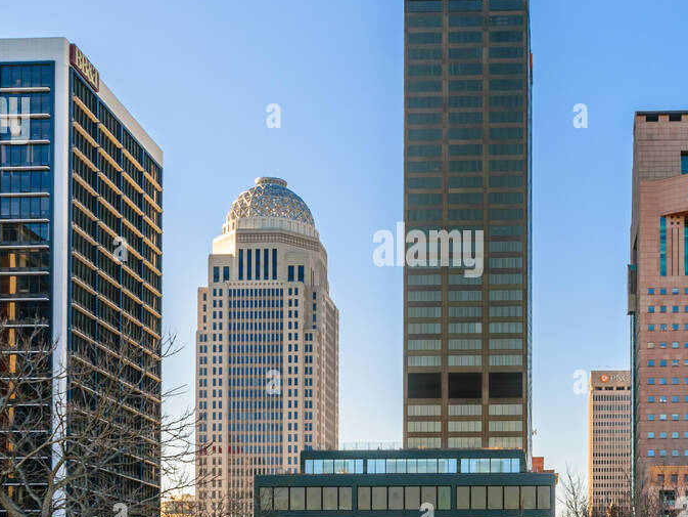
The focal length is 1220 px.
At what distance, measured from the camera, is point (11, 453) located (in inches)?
1297

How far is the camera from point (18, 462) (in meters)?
32.7

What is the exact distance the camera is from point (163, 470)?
1561 inches

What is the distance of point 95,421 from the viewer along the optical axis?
3424 cm

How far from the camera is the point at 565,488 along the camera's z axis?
207ft

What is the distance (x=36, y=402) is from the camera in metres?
35.2

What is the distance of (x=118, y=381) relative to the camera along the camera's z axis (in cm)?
3515
